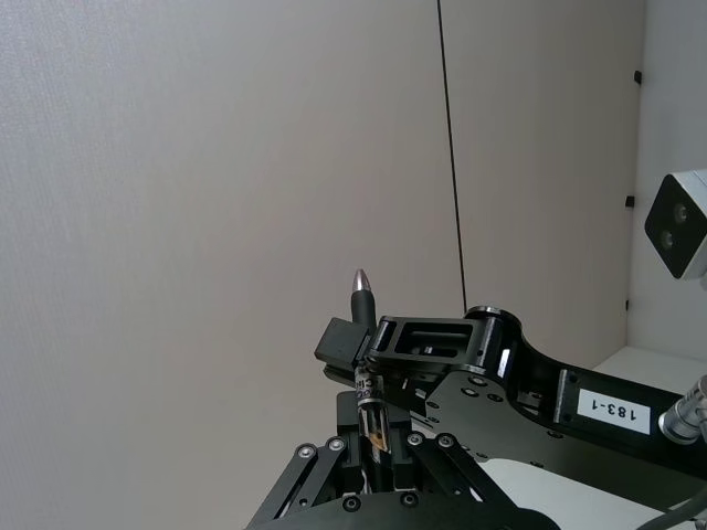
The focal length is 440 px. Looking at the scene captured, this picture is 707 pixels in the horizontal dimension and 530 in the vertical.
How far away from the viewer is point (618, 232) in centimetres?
72.0

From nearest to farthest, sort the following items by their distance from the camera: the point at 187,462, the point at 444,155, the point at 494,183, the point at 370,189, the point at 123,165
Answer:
the point at 123,165 → the point at 187,462 → the point at 370,189 → the point at 444,155 → the point at 494,183

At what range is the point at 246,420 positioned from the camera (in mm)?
371

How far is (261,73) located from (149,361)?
0.242 metres

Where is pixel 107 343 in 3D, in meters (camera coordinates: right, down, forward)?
(-0.176, 0.061, 0.306)

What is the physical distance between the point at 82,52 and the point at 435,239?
35.3cm

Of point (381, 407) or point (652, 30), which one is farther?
point (652, 30)

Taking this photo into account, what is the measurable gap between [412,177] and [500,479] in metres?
0.357

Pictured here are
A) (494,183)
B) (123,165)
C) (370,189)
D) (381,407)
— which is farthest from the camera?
(494,183)

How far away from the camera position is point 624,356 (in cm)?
75.3

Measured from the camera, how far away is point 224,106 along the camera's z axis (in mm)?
339

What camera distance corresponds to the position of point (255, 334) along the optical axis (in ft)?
1.215

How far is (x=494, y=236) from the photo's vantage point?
538 millimetres

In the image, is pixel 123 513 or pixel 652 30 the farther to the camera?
pixel 652 30

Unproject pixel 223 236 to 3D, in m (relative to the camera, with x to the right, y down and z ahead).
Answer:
(-0.105, -0.017, 0.348)

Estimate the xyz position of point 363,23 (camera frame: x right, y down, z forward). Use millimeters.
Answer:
(8, -219, 403)

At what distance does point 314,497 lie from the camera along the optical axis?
13.8cm

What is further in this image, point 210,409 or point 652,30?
point 652,30

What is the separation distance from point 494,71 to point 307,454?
1.617ft

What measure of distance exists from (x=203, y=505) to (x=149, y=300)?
0.582 ft

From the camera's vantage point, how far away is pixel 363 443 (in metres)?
0.160

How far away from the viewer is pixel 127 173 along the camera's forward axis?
304 mm

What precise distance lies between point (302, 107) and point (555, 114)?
1.266ft
